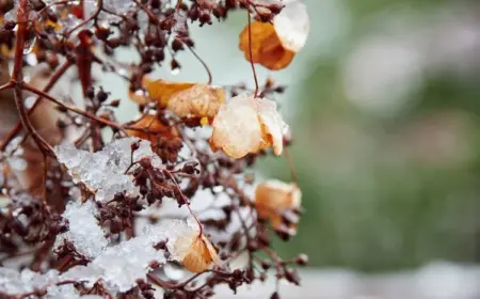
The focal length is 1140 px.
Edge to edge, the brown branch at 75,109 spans 0.1 cm.
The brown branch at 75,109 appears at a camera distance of 27.3 cm.
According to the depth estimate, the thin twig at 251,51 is 25.9 cm from the camera.
